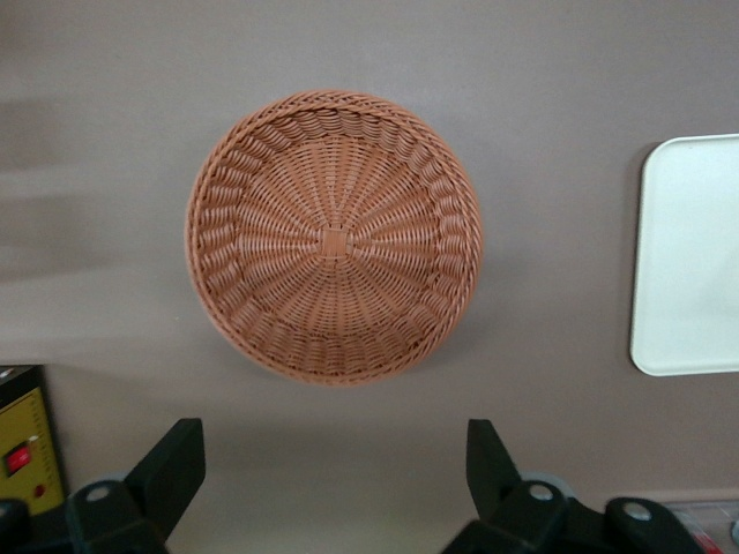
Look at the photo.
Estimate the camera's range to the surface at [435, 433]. 21.6 in
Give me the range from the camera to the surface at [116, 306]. 20.3 in
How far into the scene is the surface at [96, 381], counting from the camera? 21.1 in
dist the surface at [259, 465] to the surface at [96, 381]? 8.7 in
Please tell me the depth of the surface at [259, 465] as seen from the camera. 22.1 in
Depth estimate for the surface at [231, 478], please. 22.3 in
